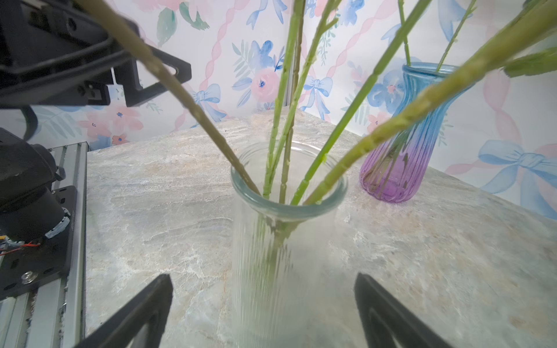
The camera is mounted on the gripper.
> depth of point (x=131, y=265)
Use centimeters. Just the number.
27.4
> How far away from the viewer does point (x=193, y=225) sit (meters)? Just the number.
0.330
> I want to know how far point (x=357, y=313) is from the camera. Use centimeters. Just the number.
23.7
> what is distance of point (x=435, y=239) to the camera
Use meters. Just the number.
0.325
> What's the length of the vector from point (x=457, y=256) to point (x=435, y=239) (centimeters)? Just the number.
3.2
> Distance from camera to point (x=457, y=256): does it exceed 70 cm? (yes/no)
No.
